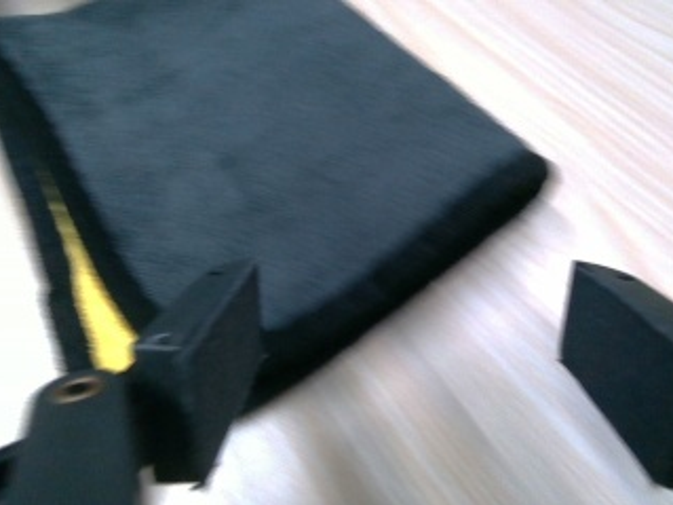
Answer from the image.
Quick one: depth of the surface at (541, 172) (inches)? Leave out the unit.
6.6
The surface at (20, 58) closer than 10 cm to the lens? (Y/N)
N.
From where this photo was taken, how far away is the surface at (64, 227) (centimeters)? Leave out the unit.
16.5
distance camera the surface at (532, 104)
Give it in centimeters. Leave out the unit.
19.1
